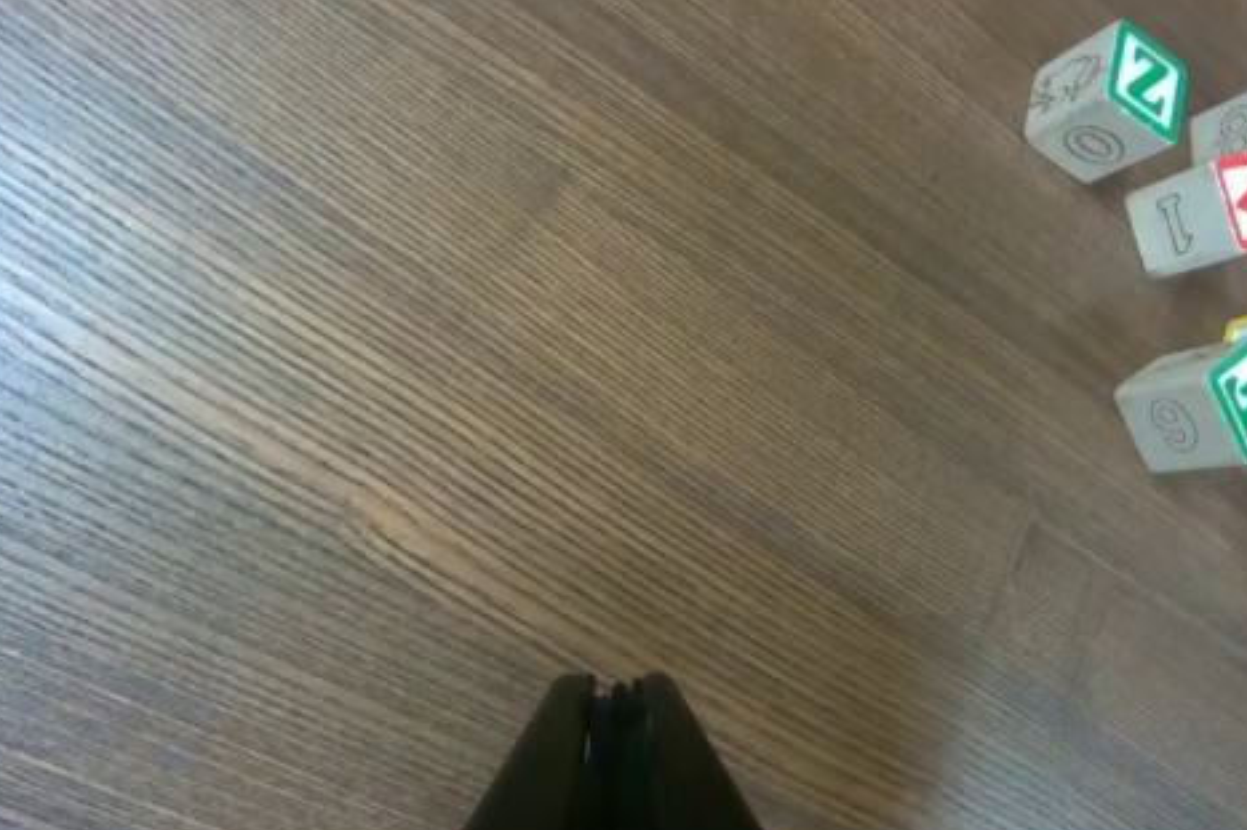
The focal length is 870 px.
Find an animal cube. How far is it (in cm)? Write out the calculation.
Location: (1106, 108)
Endpoints: (1072, 48), (1140, 159)
Apparent span = √((1140 − 1072)² + (159 − 48)²) = 130 px
Real span ≈ 3.9 cm
Distance = focal length × real span / apparent span = 870 × 3.9 / 130 = 26.1 cm
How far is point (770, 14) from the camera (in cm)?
23.9
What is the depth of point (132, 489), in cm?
16.4
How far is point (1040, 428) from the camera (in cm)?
25.4
